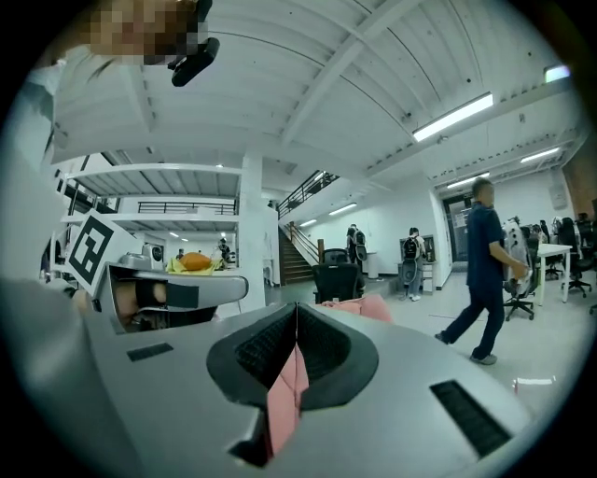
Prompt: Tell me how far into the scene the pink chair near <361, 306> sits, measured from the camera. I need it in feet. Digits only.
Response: 2.3

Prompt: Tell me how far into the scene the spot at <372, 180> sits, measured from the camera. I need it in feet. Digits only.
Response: 10.2

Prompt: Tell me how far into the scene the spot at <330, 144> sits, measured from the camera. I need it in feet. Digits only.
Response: 7.0

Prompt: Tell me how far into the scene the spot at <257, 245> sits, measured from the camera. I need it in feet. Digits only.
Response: 5.0

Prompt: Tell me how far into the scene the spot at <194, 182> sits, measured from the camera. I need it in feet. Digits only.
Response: 3.8

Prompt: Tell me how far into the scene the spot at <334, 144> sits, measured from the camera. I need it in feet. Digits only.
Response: 7.0

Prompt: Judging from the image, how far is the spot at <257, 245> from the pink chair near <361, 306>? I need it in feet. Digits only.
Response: 4.0

